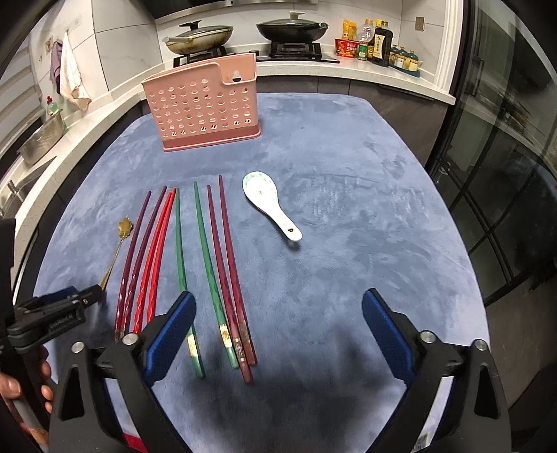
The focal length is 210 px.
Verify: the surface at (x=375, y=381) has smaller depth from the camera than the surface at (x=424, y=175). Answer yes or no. yes
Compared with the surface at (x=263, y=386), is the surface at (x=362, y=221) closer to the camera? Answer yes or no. no
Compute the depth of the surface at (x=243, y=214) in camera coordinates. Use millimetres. 247 millimeters
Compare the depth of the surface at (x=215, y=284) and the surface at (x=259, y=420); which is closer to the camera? the surface at (x=259, y=420)
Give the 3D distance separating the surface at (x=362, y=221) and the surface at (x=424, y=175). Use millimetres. 175 millimeters
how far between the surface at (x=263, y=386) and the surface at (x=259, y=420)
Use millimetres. 32 millimeters
